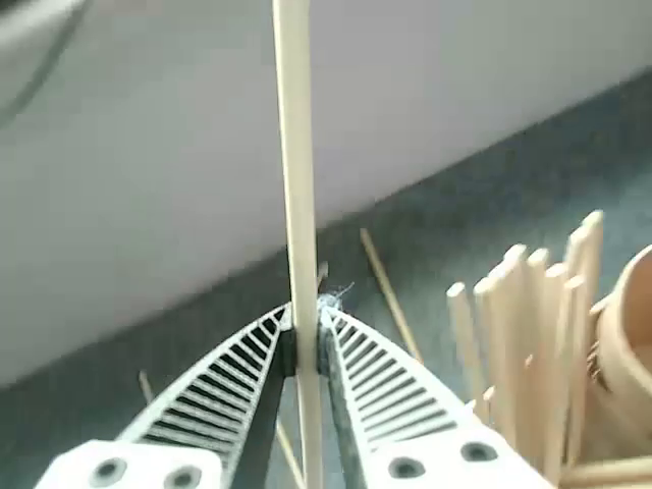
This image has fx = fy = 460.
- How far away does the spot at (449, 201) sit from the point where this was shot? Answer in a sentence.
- The spot at (449, 201) sits about 43.2 centimeters away.
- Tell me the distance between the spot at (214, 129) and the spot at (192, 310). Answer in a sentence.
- The distance is about 18.6 centimeters.
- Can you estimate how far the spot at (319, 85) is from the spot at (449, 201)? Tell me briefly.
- Best guess: 16.9 centimeters.
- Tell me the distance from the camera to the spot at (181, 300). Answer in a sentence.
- That's 45.5 centimeters.
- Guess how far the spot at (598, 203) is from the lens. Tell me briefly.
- Approximately 39.2 centimeters.
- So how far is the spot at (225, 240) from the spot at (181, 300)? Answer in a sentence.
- It's about 7.5 centimeters.
